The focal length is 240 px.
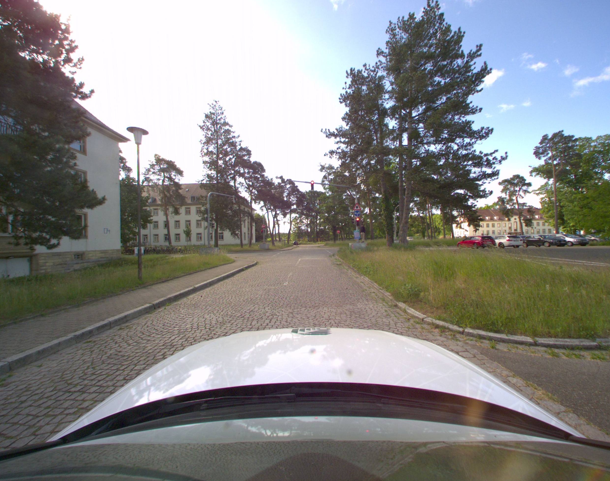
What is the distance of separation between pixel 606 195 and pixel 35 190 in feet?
139

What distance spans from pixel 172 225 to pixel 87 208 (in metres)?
60.4

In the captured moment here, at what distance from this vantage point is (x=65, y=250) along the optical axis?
18.6 metres

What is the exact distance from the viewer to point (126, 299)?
642 centimetres

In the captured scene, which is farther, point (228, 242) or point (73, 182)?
point (228, 242)

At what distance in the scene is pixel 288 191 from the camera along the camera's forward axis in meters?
67.8

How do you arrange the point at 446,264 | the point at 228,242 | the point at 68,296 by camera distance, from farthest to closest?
1. the point at 228,242
2. the point at 446,264
3. the point at 68,296

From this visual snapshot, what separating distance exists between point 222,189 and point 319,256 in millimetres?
23440

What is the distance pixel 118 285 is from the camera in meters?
7.52

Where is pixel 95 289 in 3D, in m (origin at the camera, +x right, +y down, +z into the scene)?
(-6.08, 1.42, 7.06)

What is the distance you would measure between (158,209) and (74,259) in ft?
165

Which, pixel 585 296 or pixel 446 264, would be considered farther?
pixel 446 264

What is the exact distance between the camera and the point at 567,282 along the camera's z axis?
5289 millimetres

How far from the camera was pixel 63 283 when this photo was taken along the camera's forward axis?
6965mm

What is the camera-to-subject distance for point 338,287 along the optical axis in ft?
25.6

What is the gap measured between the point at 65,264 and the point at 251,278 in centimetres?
1803

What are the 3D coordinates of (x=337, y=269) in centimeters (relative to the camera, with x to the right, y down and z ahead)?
(174, 153, 1276)

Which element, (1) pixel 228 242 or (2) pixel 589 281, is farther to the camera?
(1) pixel 228 242

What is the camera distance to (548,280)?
5483mm

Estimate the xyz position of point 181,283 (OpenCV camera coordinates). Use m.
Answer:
(-4.62, 1.58, 9.02)

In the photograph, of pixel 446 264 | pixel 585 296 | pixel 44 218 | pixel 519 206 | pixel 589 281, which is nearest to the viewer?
pixel 585 296

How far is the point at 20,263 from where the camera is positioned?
16094 millimetres

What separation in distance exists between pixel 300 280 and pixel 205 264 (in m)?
7.24
